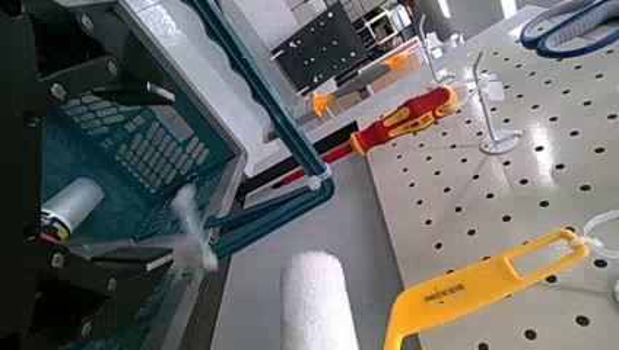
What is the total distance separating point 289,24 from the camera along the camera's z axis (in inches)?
164.29

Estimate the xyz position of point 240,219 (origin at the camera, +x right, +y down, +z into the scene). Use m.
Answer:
(-0.055, 0.033, 0.246)

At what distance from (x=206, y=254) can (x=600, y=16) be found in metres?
0.337

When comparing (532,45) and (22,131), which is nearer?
(22,131)

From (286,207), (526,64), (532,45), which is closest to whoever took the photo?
(286,207)

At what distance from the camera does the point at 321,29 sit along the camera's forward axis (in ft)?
13.481

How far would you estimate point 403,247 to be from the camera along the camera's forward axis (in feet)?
0.959

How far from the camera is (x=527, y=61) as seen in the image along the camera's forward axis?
1.245 feet

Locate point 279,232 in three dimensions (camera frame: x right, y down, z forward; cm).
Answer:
(-4.7, 8.4, 47.8)

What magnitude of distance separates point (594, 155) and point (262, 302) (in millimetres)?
366

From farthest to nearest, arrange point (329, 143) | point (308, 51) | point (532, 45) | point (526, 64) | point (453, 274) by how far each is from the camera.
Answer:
point (308, 51), point (329, 143), point (526, 64), point (532, 45), point (453, 274)

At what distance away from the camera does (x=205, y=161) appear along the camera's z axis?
370 mm

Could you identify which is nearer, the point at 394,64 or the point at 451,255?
the point at 451,255

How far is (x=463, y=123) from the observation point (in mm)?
367

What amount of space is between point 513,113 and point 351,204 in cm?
21.4

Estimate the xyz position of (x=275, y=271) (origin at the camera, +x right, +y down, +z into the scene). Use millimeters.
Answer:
(-47, 127, 420)

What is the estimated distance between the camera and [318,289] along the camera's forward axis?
0.180m

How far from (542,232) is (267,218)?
0.202 metres

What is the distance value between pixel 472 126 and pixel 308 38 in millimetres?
4200

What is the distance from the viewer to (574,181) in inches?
9.67

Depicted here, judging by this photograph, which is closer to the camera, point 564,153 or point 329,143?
point 564,153

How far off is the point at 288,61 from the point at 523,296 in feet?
14.556

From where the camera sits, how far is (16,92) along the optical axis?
0.068m
